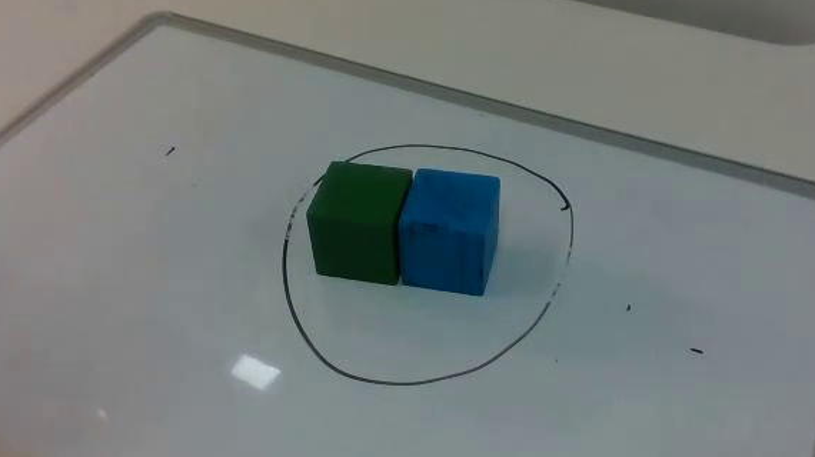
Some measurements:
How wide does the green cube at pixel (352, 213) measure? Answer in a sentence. The width across the green cube at pixel (352, 213) works out to 50 mm.
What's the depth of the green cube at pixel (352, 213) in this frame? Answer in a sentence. The range from the camera to the green cube at pixel (352, 213) is 476 mm.
